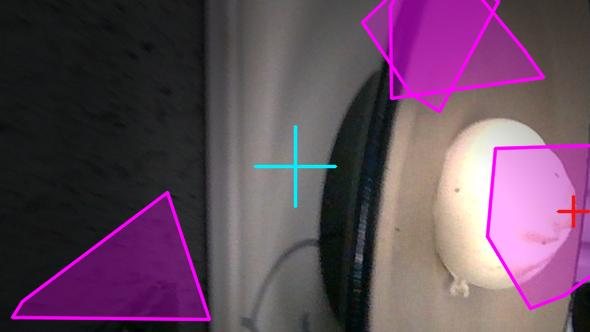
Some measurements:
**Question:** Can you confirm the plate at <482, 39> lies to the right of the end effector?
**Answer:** yes

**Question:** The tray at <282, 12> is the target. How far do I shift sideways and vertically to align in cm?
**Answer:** left 2, then up 4

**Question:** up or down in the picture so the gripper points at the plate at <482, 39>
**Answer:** up

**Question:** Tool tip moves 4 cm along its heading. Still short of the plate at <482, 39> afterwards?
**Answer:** yes

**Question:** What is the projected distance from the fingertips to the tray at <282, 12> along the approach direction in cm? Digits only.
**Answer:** 5

